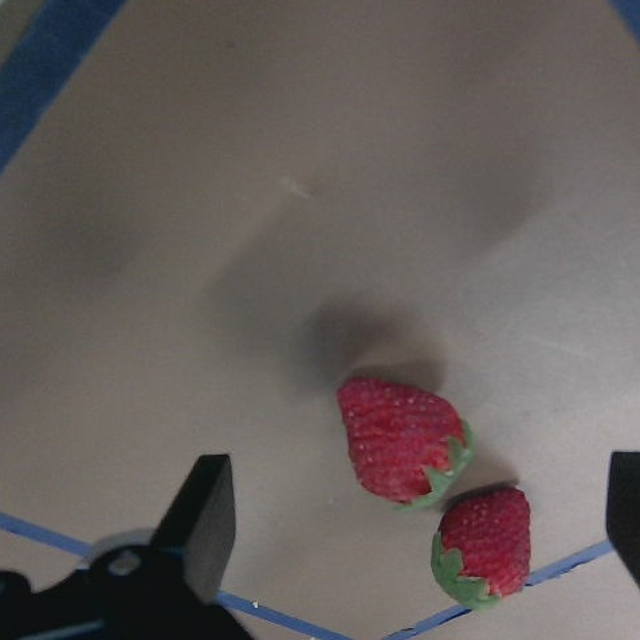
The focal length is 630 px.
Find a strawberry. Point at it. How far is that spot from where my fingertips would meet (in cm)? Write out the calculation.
Where the fingertips would meet: pixel (418, 468), depth ≈ 15.9 cm
Strawberry: pixel (408, 438), depth ≈ 18.0 cm
Forward = object depth - fingertip depth = 18.0 - 15.9 = 2.1 cm
Right of the fingertips ≈ -0.1 cm
Down from the fingertips ≈ -0.4 cm
Total distance = sqrt(forward^2 + right^2 + down^2) = sqrt(2.1^2 + (-0.1)^2 + (-0.4)^2) = 2.1 cm
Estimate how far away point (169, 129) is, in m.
0.140
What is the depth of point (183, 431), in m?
0.204
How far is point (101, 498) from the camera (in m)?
0.223
